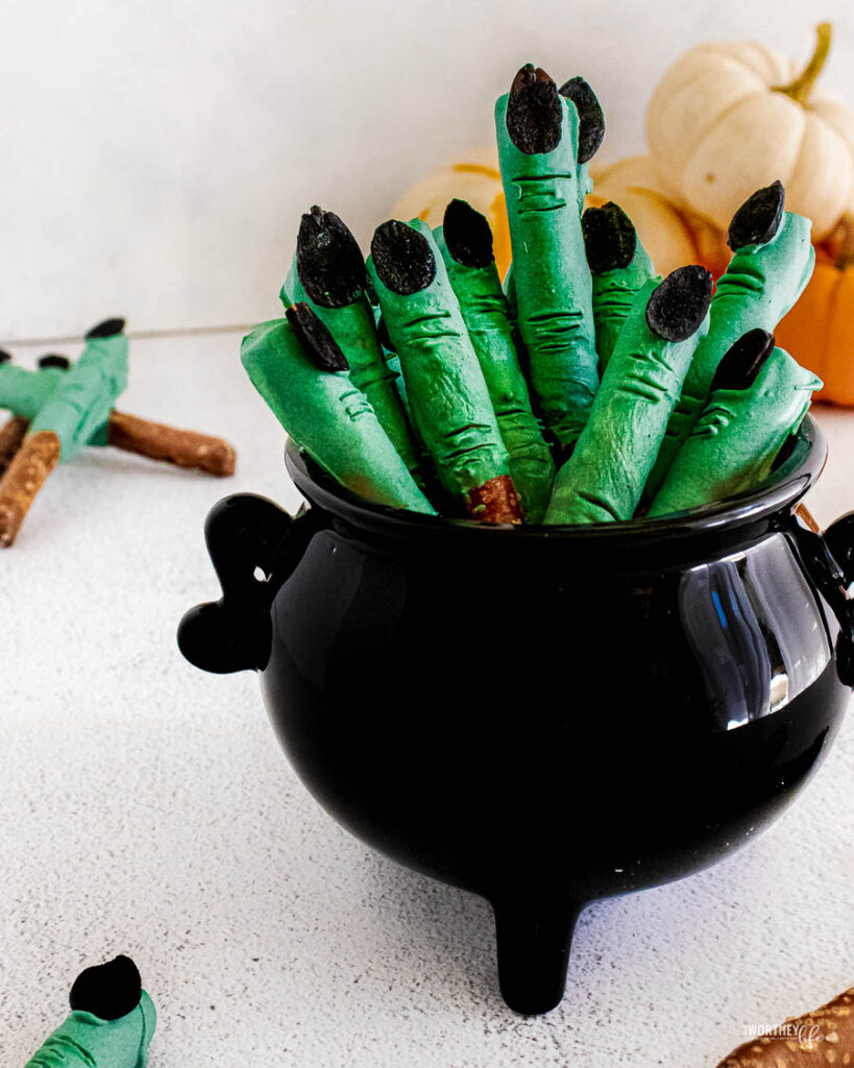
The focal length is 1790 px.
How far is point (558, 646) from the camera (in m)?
0.361
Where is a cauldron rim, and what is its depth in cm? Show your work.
Location: (584, 533)
Edge pixels: (311, 503), (810, 486)
Size in the image = √((810 - 311)² + (503 - 486)²) = 499 px
Actual size ≈ 10.1 cm
Distance from the camera = focal length · actual size / size in the image = 1790 · 10.1 / 499 = 36.2 cm
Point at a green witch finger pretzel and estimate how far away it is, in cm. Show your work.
Location: (546, 250)
Edge pixels: (528, 64), (569, 442)
Size in the image = √((569 - 528)² + (442 - 64)²) = 380 px
Actual size ≈ 8.7 cm
Distance from the camera = focal length · actual size / size in the image = 1790 · 8.7 / 380 = 41.0 cm
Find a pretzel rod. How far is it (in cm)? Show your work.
Location: (170, 444)
Edge pixels: (106, 427), (234, 462)
Size in the image = √((234 - 106)² + (462 - 427)²) = 133 px
Actual size ≈ 5.4 cm
Distance from the camera = focal length · actual size / size in the image = 1790 · 5.4 / 133 = 72.7 cm
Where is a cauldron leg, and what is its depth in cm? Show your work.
Location: (534, 949)
Edge pixels: (530, 1015), (537, 894)
Size in the image = √((537 - 530)² + (1015 - 894)²) = 121 px
Actual size ≈ 2.7 cm
Distance from the camera = focal length · actual size / size in the image = 1790 · 2.7 / 121 = 39.9 cm
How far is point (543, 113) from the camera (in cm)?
39.6
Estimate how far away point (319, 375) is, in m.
0.378
